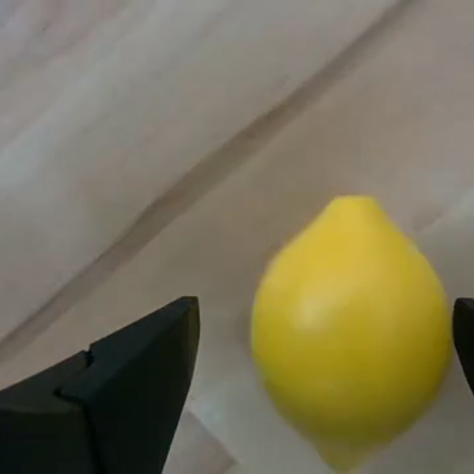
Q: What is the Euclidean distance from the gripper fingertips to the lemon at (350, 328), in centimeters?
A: 2.0
